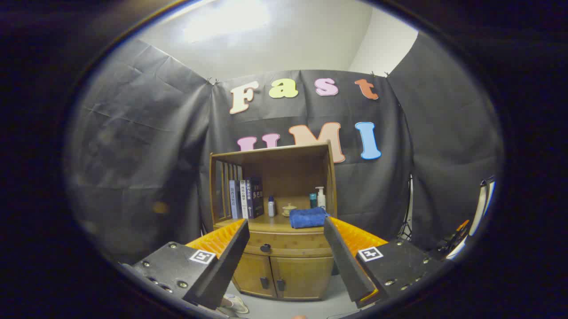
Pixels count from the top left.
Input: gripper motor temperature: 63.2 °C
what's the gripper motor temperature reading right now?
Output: 63.2 °C
Input: Need depth of the spot at (266,224) from the camera.
Output: 60.8 cm
Input: What's the distance between point (227,130) and the spot at (266,224)?
Output: 84.2 cm
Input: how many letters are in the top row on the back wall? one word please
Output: four
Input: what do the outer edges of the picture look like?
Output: dark, with a rounded fisheye border
Input: What distance separates point (262,92) from the camera?
Output: 108.4 cm
Input: Would point (384,138) be more than 200 cm from the camera in this shot?
Output: nope
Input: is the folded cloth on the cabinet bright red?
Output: no, the cloth on the cabinet is blue.
